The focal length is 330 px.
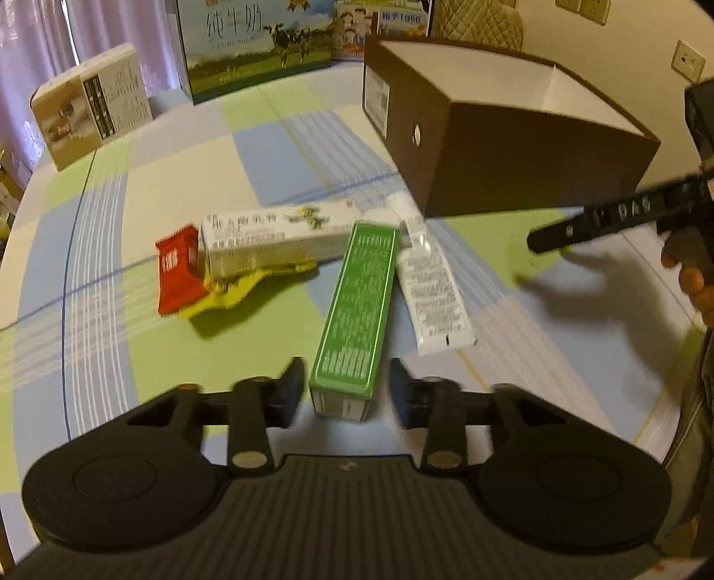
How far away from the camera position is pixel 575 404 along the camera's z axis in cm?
19.4

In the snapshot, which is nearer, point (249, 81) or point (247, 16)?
point (247, 16)

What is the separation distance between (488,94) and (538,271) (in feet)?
1.127

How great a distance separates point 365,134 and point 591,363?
1.165 feet

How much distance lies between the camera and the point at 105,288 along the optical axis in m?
0.241

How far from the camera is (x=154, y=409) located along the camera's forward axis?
78 millimetres

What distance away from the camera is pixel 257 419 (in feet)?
0.254

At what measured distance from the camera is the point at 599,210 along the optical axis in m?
0.154

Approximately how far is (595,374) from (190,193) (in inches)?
16.44

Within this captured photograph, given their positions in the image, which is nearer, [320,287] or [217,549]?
[217,549]

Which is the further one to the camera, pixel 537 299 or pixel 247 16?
pixel 247 16

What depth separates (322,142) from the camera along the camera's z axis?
37.5cm

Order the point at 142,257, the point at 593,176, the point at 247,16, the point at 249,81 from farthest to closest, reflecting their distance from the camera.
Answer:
the point at 249,81 → the point at 247,16 → the point at 593,176 → the point at 142,257

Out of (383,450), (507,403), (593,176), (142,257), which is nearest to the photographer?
(507,403)

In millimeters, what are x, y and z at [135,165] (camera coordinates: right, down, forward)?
(-277, -155, 349)

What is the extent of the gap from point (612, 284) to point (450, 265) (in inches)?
7.38

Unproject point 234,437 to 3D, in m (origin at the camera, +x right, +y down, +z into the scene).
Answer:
(-0.026, 0.035, 0.068)

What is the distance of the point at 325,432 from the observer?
0.188m

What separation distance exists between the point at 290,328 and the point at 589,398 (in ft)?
0.773

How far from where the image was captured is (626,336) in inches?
8.97

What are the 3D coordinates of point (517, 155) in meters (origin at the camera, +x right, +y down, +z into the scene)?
(0.149, -0.114, 0.252)

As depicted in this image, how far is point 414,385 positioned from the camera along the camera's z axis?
0.347 feet

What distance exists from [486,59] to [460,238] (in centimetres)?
33.1
